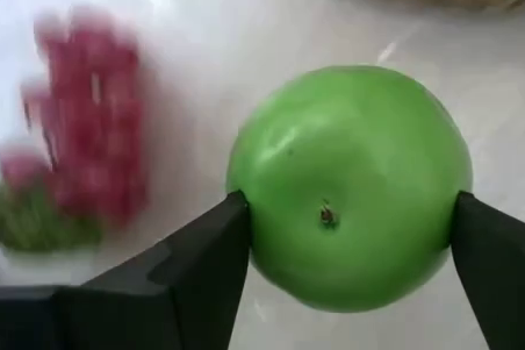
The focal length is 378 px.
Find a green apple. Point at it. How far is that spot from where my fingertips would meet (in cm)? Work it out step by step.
Where the fingertips would meet: at (350, 210), depth ~ 11.0 cm
Green apple: at (346, 187), depth ~ 9.3 cm
Forward = object depth - fingertip depth = 9.3 - 11.0 = -1.7 cm
Right of the fingertips ~ -0.2 cm
Down from the fingertips ~ -0.8 cm
Distance = sqrt(forward**2 + right**2 + down**2) = sqrt((-1.7)**2 + (-0.2)**2 + (-0.8)**2) = 1.9 cm
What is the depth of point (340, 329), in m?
0.212
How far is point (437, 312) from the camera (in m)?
0.212
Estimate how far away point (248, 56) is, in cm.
23.4
